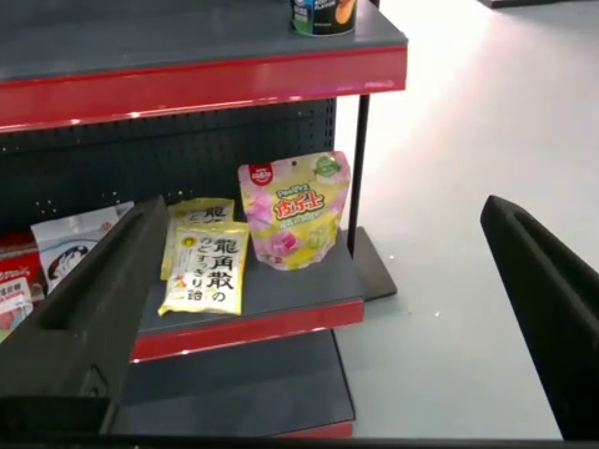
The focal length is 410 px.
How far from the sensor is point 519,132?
1974 millimetres

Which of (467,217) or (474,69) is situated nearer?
(467,217)

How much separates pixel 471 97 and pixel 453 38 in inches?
27.33

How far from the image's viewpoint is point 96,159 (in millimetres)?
743

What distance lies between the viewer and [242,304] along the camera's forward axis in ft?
2.224

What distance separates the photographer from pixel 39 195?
774 millimetres

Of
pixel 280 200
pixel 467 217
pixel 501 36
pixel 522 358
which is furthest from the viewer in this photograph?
pixel 501 36

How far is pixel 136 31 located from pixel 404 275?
1.176 metres

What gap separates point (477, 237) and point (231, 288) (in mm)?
1133

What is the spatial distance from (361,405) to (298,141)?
2.373 feet

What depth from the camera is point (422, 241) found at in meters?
1.508

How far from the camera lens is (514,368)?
117.7 cm

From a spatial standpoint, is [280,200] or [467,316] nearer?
[280,200]

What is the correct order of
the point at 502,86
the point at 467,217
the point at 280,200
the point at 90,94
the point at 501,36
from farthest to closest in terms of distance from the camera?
the point at 501,36 > the point at 502,86 > the point at 467,217 > the point at 280,200 > the point at 90,94

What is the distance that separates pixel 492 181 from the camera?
5.725ft

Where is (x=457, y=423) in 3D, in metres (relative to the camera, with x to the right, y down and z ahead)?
(0.410, 0.516, 1.071)

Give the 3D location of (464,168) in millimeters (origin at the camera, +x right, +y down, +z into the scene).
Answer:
(719, -238, 1795)

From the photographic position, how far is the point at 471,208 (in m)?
1.628

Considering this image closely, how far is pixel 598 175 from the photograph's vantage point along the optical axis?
1802 mm

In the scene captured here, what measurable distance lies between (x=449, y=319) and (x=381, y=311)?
210 mm

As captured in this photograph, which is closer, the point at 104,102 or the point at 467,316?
the point at 104,102

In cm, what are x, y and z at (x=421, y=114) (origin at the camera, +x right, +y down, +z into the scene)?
(60.5, -54.3, 204.5)

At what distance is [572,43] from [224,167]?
2762 mm
